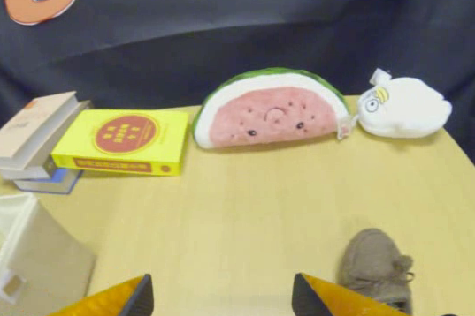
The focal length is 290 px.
Prompt: what is distance of the yellow box to the camera
A: 114.9cm
B: 244.6cm
C: 54.0cm
Response: C: 54.0cm

Prompt: From the image, estimate how long the watermelon-slice plush really is.
A: 14.8cm
B: 28.3cm
Response: B: 28.3cm

Prompt: From the camera, how far is the watermelon-slice plush?
A: 228.0cm
B: 107.7cm
C: 50.8cm
Response: C: 50.8cm

